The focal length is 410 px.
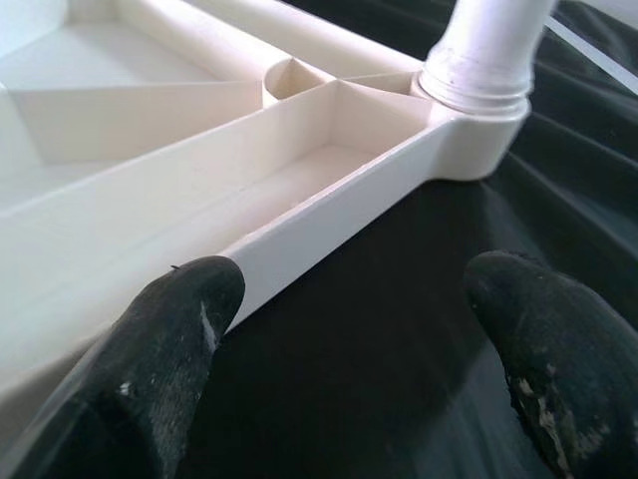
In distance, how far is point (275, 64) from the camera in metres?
0.199

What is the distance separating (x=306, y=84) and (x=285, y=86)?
0.46 inches

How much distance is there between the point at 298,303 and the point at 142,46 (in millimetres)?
212

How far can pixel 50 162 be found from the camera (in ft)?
0.563

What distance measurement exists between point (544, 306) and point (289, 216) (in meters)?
0.067

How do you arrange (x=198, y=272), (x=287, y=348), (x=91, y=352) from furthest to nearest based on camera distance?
(x=287, y=348) > (x=198, y=272) > (x=91, y=352)

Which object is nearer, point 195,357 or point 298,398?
point 195,357

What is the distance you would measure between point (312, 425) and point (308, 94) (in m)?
0.138

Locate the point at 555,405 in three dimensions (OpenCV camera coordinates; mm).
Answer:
(37, 27, 63)

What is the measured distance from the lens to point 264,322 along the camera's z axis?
0.432ft

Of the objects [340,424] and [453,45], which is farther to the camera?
[453,45]

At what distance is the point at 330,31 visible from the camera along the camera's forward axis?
23.4 cm

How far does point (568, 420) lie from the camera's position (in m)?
0.061

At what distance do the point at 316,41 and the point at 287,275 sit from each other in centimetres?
16.3

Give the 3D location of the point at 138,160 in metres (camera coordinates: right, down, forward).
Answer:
(-0.060, -0.024, 0.133)

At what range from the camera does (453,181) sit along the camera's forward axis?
20.3 centimetres

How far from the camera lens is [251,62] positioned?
0.213m

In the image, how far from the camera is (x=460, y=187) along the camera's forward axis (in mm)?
200

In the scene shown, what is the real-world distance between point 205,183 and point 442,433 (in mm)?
121

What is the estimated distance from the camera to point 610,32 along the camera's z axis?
15.65 inches

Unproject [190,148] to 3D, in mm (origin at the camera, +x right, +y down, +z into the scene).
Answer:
(-47, -31, 147)

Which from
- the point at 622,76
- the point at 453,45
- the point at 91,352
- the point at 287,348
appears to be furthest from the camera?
the point at 622,76

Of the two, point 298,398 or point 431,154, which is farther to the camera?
point 431,154
